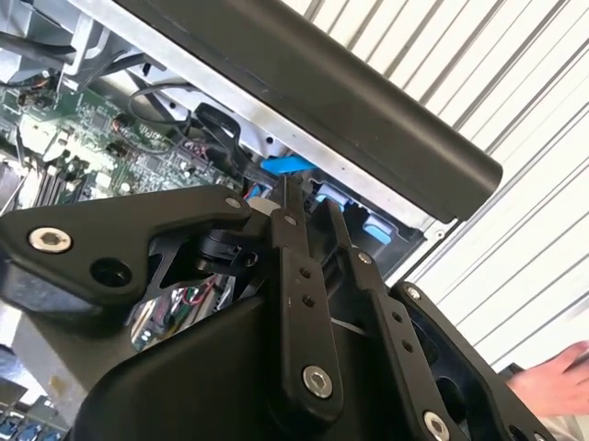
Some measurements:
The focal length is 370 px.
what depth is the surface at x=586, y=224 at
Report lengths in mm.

approx. 345 mm

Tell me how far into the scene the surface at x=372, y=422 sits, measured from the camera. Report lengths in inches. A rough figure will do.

approx. 3 in

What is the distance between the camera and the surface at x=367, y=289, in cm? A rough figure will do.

approx. 11 cm

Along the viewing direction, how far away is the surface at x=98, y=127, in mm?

approx. 334 mm

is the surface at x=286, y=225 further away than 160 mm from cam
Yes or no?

no

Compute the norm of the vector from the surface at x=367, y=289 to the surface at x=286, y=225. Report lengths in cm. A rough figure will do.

approx. 3 cm

